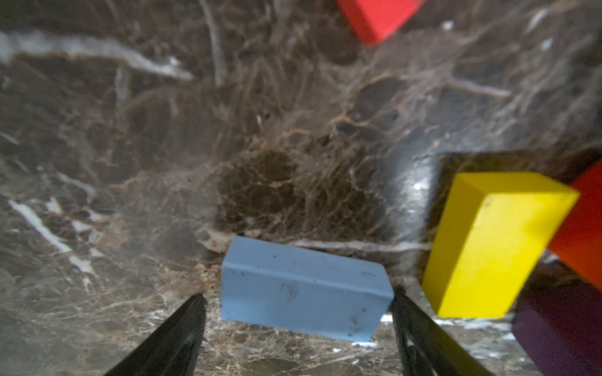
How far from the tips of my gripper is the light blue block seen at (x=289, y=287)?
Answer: ~1.1 inches.
